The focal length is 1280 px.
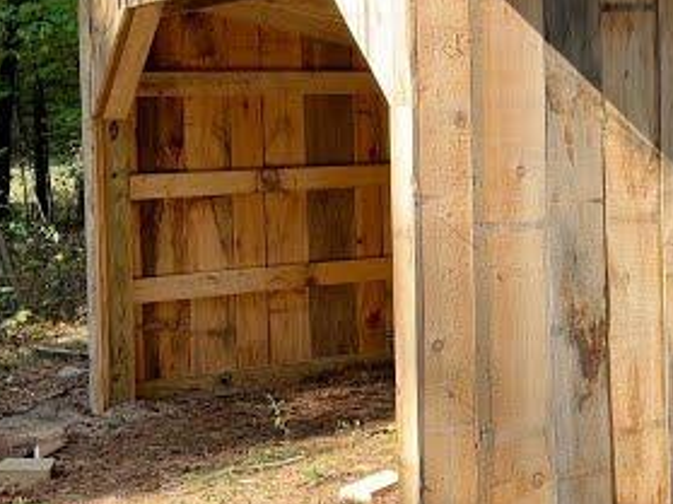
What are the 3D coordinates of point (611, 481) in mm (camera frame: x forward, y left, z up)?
(4825, -1038, -868)

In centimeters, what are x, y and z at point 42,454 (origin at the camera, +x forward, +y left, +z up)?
(660, 142, -98)

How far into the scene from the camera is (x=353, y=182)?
8091mm

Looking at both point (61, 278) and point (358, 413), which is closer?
point (358, 413)

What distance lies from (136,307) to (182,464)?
143cm

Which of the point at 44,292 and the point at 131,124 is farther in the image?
the point at 44,292

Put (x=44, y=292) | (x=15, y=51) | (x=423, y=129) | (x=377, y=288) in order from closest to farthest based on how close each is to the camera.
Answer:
(x=423, y=129)
(x=377, y=288)
(x=44, y=292)
(x=15, y=51)

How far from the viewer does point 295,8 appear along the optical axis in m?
7.33

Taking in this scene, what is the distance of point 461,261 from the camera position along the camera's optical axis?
4.50 m

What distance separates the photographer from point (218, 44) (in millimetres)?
7798

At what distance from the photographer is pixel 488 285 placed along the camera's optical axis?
4556mm

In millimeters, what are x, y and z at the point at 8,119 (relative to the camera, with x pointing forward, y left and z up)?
(15226, 3741, 1544)

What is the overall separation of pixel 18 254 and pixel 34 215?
2762mm

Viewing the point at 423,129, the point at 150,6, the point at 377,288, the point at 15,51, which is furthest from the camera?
the point at 15,51

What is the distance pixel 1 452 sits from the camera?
6894mm

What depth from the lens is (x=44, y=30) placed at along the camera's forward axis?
504 inches

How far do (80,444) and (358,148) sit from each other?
2.53 meters

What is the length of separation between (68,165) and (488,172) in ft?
48.8

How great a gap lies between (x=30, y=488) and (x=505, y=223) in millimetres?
2798

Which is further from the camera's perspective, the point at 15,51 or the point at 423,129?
the point at 15,51

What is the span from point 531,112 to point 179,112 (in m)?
3.47

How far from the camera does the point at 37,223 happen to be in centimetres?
1414

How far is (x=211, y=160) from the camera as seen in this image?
7.77 metres
